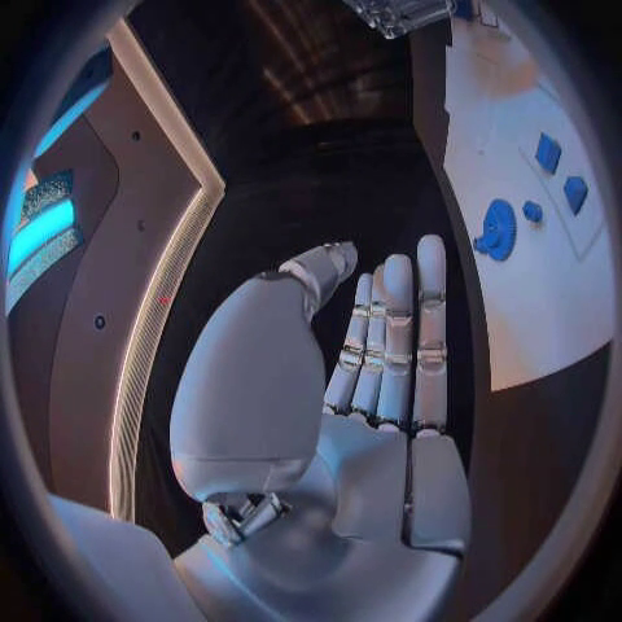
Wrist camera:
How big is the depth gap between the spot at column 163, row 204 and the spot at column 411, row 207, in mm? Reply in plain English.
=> Estimated 391 mm.
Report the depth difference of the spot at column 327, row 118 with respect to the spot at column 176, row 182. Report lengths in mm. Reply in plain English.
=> -237 mm.
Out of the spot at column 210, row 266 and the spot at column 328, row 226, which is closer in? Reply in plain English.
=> Looks like the spot at column 328, row 226.
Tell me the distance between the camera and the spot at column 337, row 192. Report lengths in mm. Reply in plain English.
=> 813 mm from the camera.
